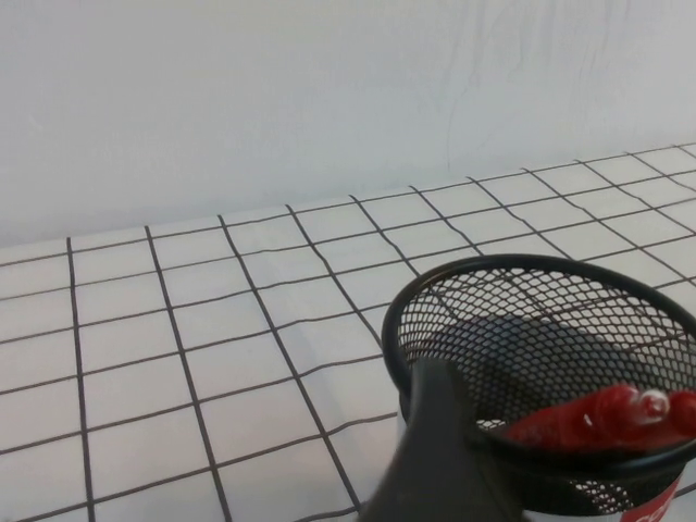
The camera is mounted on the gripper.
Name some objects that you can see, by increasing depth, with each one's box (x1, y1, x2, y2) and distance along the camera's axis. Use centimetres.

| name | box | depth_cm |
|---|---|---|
| red plastic object | [506, 385, 670, 452] | 12.8 |
| black mesh basket | [383, 256, 696, 517] | 23.0 |

